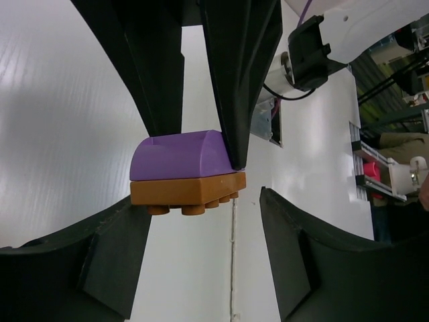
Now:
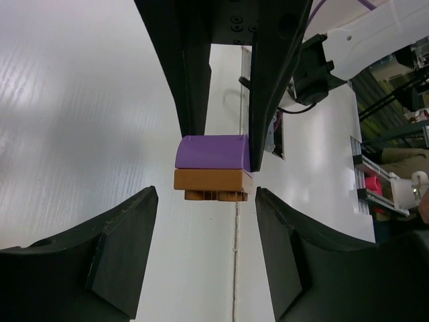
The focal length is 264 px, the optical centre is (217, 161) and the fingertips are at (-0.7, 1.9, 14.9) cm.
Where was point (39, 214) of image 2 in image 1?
[26, 211]
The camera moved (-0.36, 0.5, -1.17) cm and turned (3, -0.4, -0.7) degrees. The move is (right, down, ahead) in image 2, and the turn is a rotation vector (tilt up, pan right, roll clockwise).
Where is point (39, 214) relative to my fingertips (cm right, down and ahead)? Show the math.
Match in image 1: (26, 211)
Lens distortion: small
Corrected for the turn = (26, 211) rotated by (-3, 0.4, 0.7) degrees = (26, 223)
Disparity in x = 26 - 39 = -13 px
Pixels from centre = 26 - 217 = -191 px
Depth = (focal length · move right - pixels from centre · move ahead) / disparity = (264 · (-0.36) - (-191) · (-1.17)) / (-13) = (-95.04 - 223.47) / (-13) = -318.51 / (-13) = 24.5 cm
Right of the camera ≈ -16.7 cm
Down from the camera ≈ 5.0 cm
From the fingertips = (right, down, depth) - fingertips = (-16.7, 5.0, 24.5) - (-0.7, 1.9, 14.9) = (-16.0, 3.1, 9.6) cm
If I closed now, would that point be between the fingertips? no
